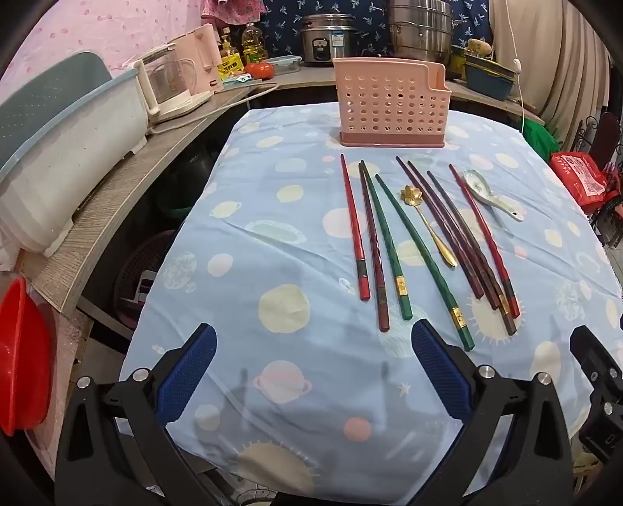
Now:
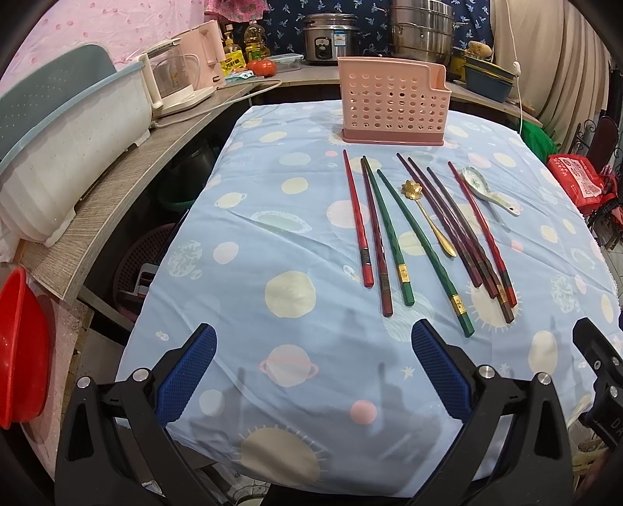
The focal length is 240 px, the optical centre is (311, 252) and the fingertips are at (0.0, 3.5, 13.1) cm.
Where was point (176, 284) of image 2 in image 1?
[171, 297]
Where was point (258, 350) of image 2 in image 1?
[252, 365]
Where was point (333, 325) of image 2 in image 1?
[327, 341]
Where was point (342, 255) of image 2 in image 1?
[337, 267]
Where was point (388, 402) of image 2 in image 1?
[383, 418]
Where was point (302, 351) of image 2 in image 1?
[296, 368]
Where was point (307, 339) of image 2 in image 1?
[301, 355]
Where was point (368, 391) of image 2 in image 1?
[362, 407]
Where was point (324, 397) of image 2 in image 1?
[318, 414]
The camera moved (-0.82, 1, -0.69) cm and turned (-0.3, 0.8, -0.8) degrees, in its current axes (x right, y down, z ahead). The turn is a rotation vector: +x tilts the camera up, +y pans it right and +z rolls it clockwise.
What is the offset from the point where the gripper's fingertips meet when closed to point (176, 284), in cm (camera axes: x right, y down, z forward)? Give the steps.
Same point in image 1: (171, 297)
Lens distortion: too large to triangulate
Depth by eye ~ 22.8 cm
Right of the camera ~ -14.7 cm
Down from the camera ~ 3.4 cm
Offset = (right, down, depth) - fingertips = (-14.7, 3.4, 22.8) - (0.0, 3.5, 13.1) = (-14.7, -0.1, 9.7) cm
Would the fingertips close on that exact spot? no
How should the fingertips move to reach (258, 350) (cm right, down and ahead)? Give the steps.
Same point in image 1: (252, 365)
Lens distortion: too large to triangulate
Depth by eye ~ 17.9 cm
Right of the camera ~ -4.3 cm
Down from the camera ~ 7.9 cm
Offset = (right, down, depth) - fingertips = (-4.3, 7.9, 17.9) - (0.0, 3.5, 13.1) = (-4.3, 4.4, 4.8) cm
Would the fingertips close on that exact spot? no
